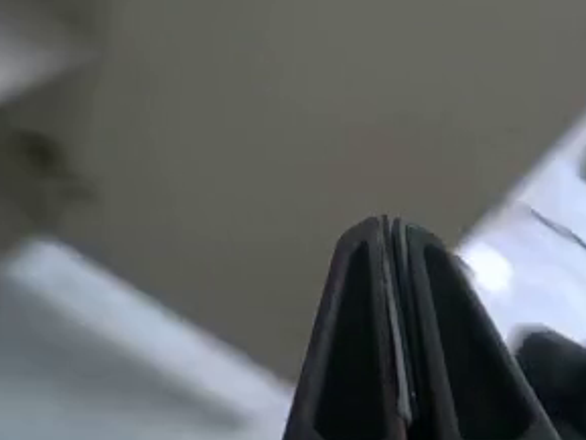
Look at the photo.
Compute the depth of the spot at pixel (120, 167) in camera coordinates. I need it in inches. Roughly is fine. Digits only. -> 28
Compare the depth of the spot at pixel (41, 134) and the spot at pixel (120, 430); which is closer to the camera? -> spot at pixel (41, 134)
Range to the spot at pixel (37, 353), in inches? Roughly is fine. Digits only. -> 33
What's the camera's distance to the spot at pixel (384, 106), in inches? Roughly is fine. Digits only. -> 22
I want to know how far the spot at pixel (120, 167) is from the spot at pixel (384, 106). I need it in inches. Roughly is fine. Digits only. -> 12
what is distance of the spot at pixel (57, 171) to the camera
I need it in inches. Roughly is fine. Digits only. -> 29
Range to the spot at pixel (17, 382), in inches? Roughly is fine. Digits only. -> 32
